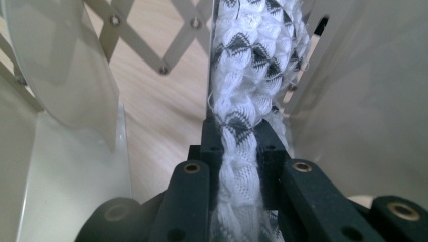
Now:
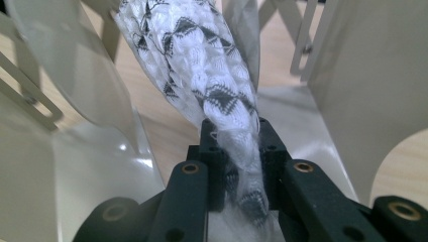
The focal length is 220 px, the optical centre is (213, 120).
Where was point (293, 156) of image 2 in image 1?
hidden
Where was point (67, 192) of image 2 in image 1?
[39, 173]
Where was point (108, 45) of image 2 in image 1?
[105, 46]
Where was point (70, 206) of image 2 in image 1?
[38, 188]
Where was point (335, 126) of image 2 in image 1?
hidden
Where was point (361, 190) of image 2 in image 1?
hidden
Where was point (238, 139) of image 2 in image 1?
hidden
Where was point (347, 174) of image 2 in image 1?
hidden
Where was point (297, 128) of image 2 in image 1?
hidden
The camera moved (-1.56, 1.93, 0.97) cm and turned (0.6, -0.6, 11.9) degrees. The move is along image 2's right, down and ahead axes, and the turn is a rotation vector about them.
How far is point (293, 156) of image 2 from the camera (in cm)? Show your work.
Match in image 1: hidden, so can't triangulate
Estimated depth ≈ 18.9 cm
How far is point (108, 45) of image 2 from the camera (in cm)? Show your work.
Match in image 1: (105, 46)
Lens distortion: small
Corrected for the turn = (105, 46) rotated by (-0.6, 0.6, -11.9) degrees = (96, 72)
Parallax in y = 72 - 45 = 27 px
Pixels from centre = 72 - 120 = -48 px
Depth = (focal length * move down - pixels from centre * move ahead) / parallax = (220 * 1.93 - (-48) * 0.97) / 27 = (424.6 - (-46.56)) / 27 = 471.16 / 27 = 17.5 cm
